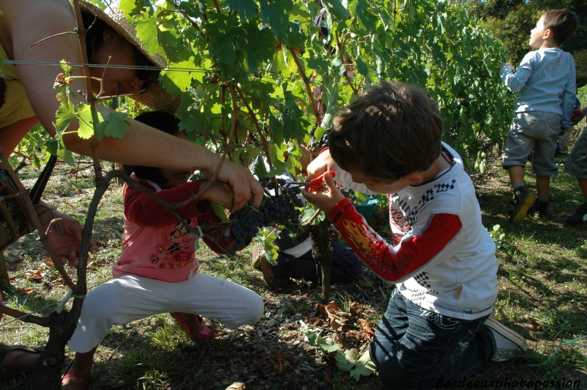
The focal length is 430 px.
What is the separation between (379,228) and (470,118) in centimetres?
157

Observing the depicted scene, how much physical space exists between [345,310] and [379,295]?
13.2 inches

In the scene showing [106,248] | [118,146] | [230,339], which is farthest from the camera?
[106,248]

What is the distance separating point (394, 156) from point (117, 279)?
1.34 meters

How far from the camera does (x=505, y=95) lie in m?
6.97

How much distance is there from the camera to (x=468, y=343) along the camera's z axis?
2.00 meters

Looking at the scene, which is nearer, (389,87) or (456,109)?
(389,87)

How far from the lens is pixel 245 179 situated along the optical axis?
152 centimetres

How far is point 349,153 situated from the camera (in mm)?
1592

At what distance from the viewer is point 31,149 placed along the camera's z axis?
3703mm

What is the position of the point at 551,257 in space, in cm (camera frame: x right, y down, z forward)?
(206, 50, 345)

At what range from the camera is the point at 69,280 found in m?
1.34

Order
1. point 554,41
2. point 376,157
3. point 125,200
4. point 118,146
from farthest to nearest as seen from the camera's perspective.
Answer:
point 554,41
point 125,200
point 376,157
point 118,146

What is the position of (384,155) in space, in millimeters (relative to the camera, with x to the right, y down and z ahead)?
(319, -138, 1510)

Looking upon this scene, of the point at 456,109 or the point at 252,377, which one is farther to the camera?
the point at 456,109

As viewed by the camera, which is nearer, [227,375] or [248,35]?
[248,35]

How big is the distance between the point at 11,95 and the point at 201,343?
1436mm

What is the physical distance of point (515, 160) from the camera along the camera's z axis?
15.1ft

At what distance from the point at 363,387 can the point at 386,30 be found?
1887 mm

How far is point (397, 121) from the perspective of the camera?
59.4 inches

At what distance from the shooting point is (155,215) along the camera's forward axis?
5.67ft

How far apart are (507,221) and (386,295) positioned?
89.0 inches

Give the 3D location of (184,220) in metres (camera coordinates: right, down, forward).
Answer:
(-0.40, 0.10, 1.60)
